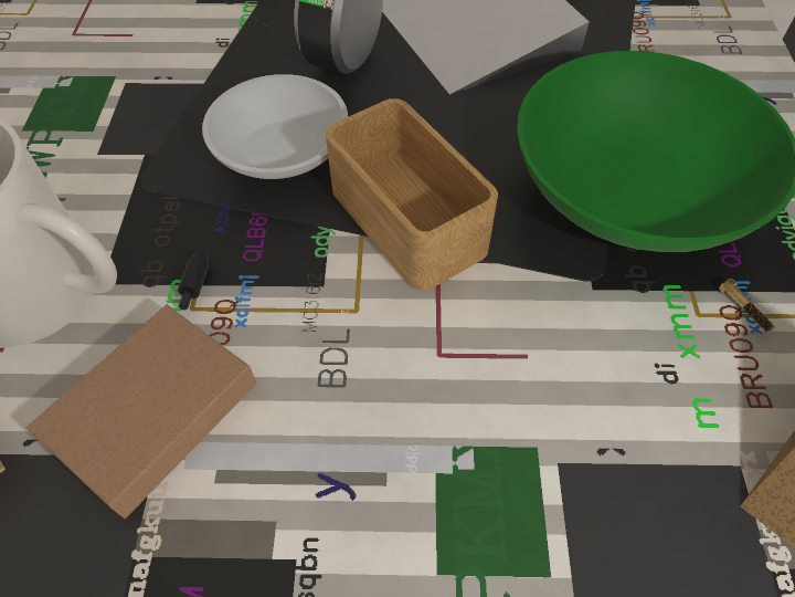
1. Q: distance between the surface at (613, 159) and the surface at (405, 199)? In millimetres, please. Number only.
145
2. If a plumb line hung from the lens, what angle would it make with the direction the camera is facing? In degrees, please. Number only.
34
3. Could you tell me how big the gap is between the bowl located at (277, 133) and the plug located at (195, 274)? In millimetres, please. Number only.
56
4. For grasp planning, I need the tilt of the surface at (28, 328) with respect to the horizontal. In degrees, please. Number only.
90
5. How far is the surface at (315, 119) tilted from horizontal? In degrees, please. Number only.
39
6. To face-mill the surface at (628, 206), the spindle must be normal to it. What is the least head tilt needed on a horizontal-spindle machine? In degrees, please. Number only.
90
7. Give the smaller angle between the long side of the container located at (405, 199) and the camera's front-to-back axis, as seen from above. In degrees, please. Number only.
33
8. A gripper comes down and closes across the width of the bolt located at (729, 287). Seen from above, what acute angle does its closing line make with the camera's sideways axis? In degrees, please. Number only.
27
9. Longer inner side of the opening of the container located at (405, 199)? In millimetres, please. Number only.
98
